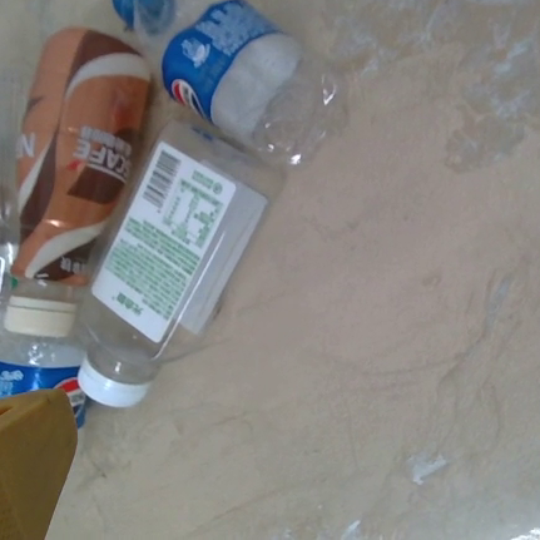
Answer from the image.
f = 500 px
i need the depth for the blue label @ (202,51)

roughly 9.5 inches

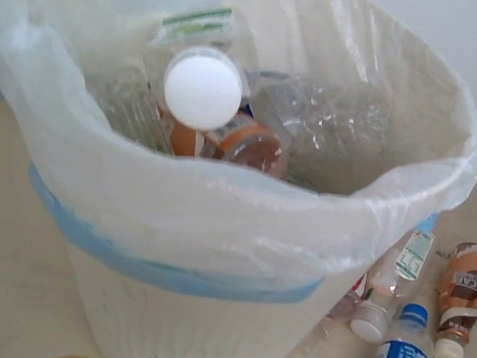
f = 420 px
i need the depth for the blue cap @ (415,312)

roughly 18.9 inches

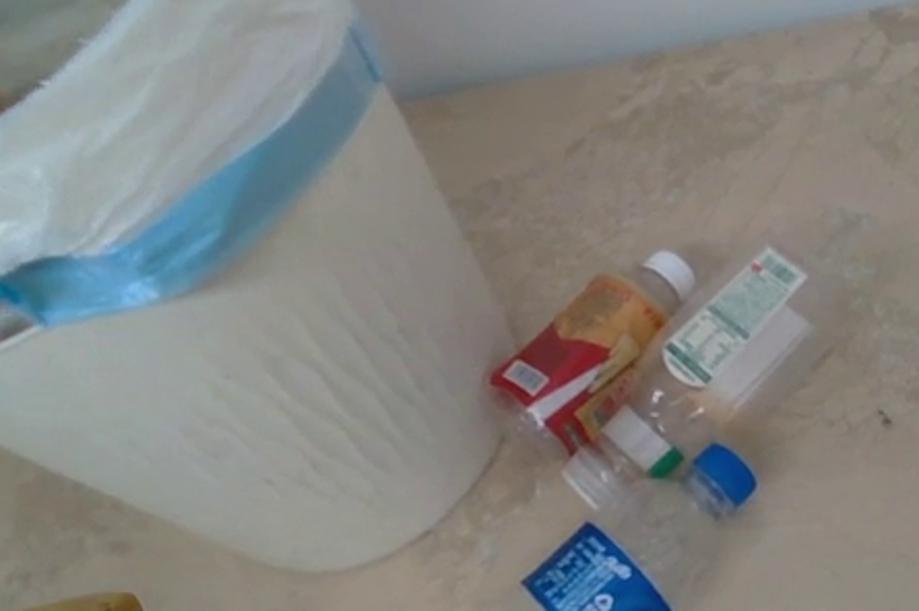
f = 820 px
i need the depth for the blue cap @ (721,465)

roughly 14.8 inches

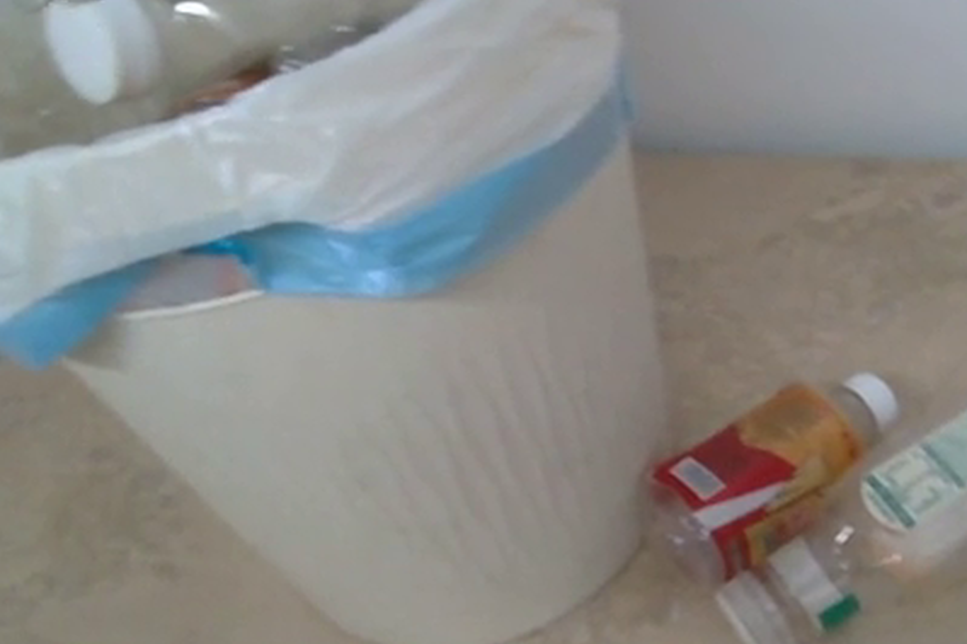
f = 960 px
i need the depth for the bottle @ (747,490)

roughly 16.5 inches

